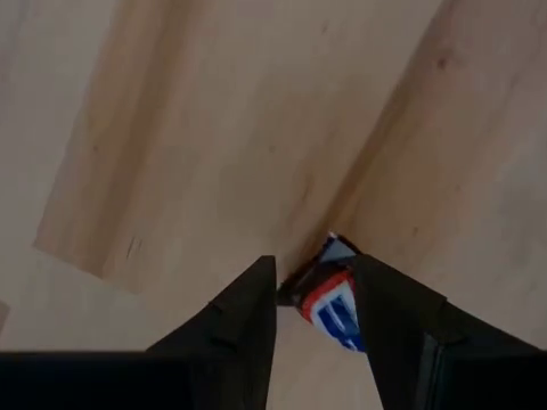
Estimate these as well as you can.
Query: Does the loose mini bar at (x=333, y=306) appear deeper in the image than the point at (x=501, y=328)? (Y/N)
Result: N
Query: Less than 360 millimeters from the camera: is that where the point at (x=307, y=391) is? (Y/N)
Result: Y
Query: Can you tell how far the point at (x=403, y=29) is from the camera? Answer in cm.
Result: 11.7 centimeters
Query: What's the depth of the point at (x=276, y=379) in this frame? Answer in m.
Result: 0.151 meters
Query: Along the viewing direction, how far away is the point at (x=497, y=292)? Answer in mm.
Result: 138 millimeters
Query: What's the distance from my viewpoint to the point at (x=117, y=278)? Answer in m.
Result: 0.142 meters
